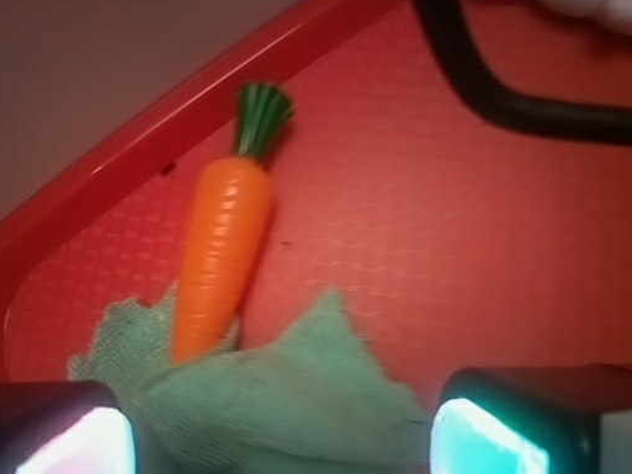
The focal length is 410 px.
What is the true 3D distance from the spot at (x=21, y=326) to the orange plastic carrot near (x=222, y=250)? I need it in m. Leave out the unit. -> 0.102
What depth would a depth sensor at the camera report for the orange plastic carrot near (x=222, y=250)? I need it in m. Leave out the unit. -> 0.137
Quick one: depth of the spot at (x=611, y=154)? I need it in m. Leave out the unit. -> 0.162
